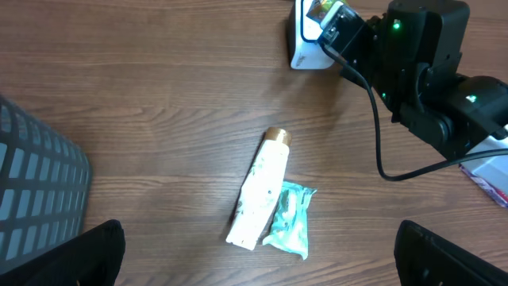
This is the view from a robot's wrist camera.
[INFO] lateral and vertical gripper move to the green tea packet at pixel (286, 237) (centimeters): right 5.2, down 25.4
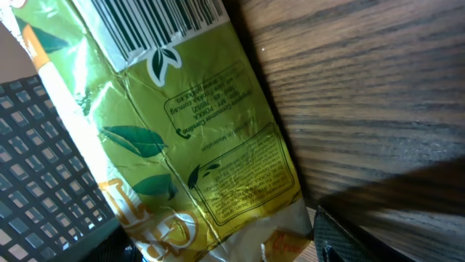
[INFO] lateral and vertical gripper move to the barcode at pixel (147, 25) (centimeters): left 1.9, up 7.1
